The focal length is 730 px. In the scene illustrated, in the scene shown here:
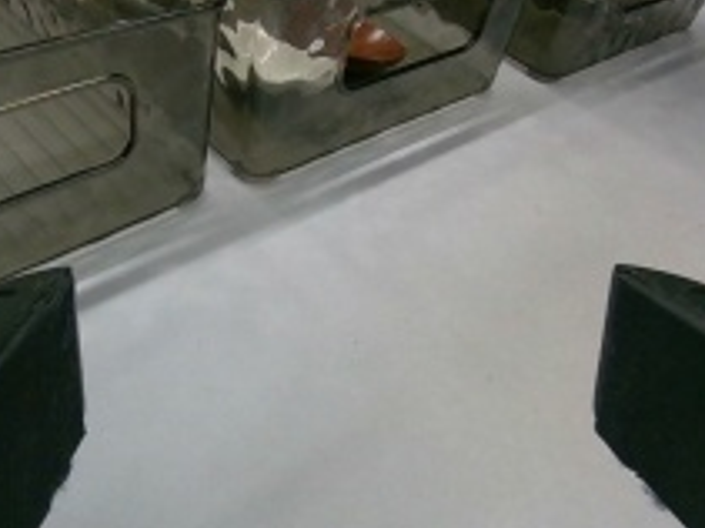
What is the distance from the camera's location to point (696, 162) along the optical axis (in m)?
0.347

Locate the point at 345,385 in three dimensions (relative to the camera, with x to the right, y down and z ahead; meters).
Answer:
(-0.003, 0.036, 0.216)

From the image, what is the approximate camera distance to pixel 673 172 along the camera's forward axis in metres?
0.337

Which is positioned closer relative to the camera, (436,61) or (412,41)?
(436,61)

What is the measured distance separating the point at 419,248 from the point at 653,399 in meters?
0.174

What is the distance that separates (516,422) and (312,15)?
0.461 ft

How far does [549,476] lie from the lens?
0.210 m

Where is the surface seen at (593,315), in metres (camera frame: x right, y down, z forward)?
(0.083, 0.018, 0.261)

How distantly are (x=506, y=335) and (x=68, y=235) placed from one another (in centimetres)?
14.5

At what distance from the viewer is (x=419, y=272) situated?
0.845ft

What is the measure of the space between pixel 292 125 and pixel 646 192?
0.525 feet

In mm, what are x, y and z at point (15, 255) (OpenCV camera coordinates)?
(-102, -2, 210)

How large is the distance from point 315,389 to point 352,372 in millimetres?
14

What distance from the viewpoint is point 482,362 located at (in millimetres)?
234

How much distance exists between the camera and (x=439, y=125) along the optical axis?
326mm

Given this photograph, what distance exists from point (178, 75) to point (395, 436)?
123 mm

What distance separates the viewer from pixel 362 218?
271 millimetres

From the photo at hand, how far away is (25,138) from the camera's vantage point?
0.262 m

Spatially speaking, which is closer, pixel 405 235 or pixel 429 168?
pixel 405 235

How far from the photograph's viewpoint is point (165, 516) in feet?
0.579

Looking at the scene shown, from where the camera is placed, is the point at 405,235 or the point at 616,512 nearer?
the point at 616,512

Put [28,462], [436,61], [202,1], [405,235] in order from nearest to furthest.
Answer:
[28,462] < [202,1] < [405,235] < [436,61]

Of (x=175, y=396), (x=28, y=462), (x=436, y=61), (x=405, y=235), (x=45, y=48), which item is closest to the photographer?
(x=28, y=462)
